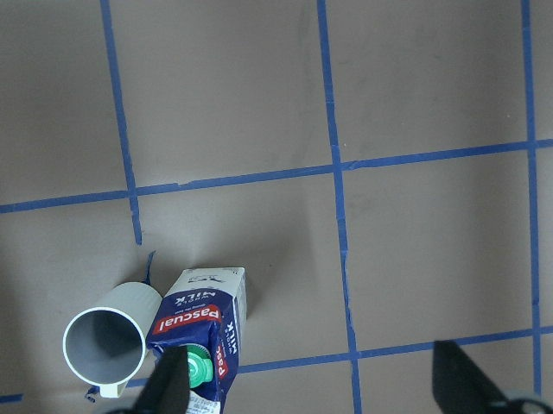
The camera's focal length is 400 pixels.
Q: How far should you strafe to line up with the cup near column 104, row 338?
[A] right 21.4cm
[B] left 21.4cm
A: [B]
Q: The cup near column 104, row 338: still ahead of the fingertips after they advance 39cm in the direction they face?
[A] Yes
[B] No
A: [B]
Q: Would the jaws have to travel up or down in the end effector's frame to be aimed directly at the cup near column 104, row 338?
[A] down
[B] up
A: [A]
